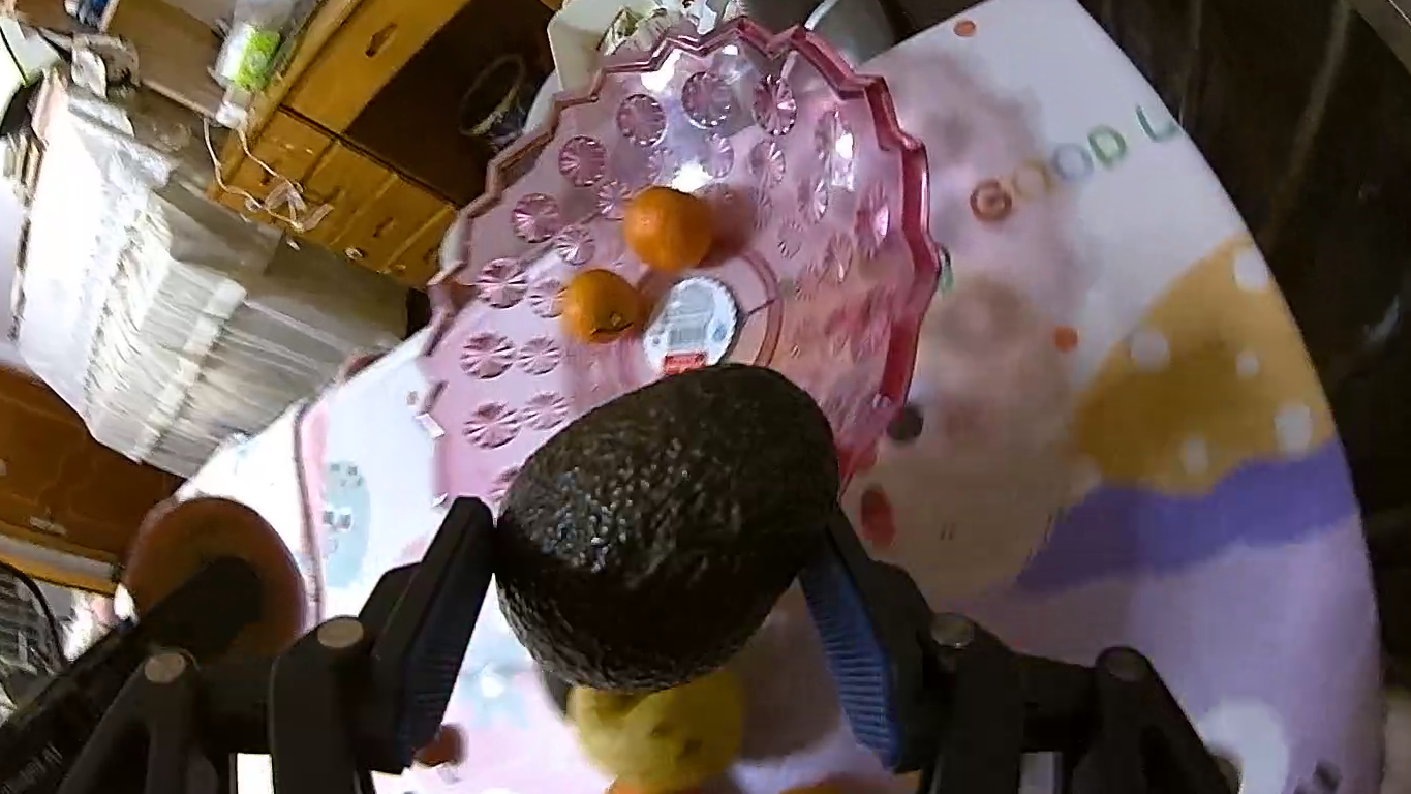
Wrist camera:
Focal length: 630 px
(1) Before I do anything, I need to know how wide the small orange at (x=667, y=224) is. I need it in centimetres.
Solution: 4.4 centimetres
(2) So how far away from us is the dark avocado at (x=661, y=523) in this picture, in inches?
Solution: 3.8 inches
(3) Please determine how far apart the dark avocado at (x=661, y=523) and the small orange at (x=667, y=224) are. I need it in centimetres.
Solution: 22.4 centimetres
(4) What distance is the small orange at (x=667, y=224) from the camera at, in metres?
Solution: 0.304 metres
